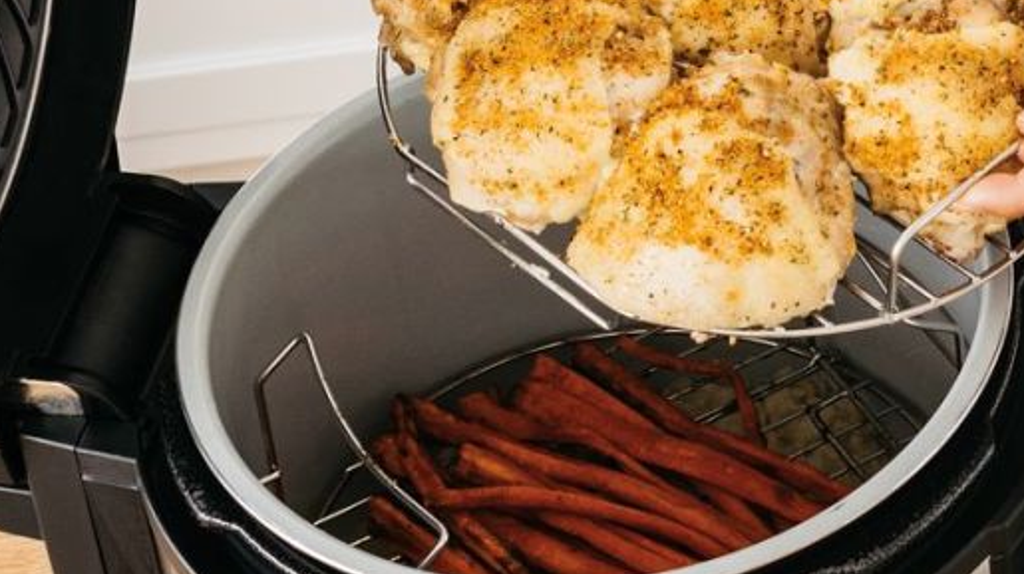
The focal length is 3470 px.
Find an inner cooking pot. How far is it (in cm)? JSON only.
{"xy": [456, 312], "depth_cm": 129.2}
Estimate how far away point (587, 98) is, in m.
1.10
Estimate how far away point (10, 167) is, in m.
1.17
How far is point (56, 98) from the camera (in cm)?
119.6
